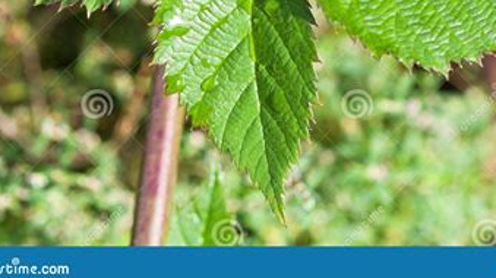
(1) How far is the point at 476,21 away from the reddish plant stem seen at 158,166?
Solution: 7.8 cm
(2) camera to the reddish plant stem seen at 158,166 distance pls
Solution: 32.2 cm
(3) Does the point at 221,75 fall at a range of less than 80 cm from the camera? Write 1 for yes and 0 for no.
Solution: 1
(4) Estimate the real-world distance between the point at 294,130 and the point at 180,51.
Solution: 2.8 cm
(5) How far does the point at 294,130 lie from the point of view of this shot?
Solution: 29.9 cm
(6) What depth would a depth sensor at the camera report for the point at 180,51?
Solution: 30.2 cm
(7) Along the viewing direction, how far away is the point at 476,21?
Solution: 30.1 cm
